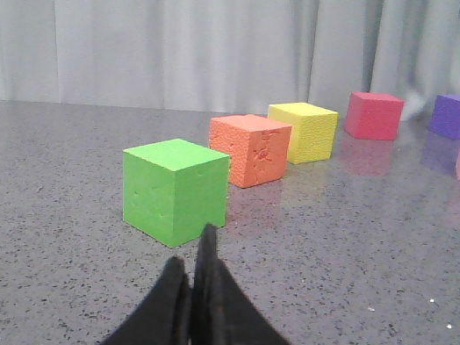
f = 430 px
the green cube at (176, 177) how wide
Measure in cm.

8.2 centimetres

